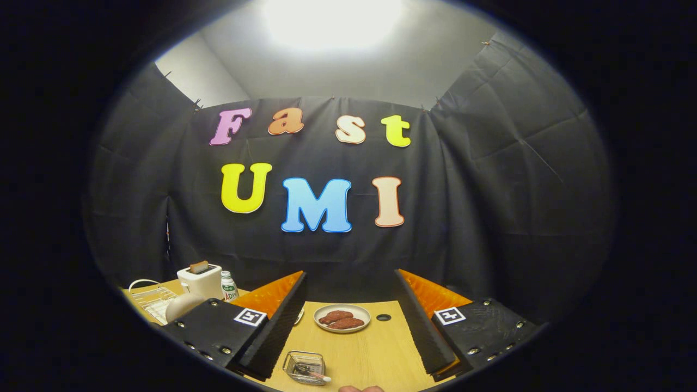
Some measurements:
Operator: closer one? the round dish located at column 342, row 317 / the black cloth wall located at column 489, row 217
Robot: round dish
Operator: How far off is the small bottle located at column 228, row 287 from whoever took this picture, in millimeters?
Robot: 426
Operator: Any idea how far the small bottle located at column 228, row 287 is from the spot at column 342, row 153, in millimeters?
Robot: 891
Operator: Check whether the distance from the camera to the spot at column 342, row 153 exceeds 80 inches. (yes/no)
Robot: No
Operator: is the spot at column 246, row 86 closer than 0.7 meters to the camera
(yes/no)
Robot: No
